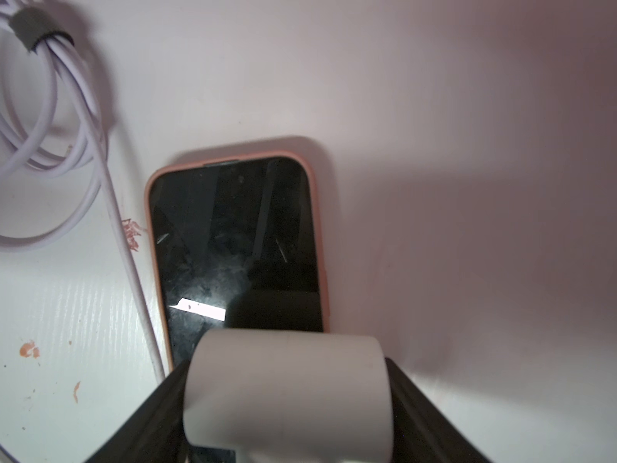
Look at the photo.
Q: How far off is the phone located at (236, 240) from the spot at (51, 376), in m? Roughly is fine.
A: Close to 0.13 m.
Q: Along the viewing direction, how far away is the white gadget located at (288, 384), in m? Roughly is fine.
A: It's 0.07 m away.
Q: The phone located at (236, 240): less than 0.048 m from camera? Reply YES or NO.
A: NO.
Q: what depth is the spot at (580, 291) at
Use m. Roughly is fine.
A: Its depth is about 0.11 m.
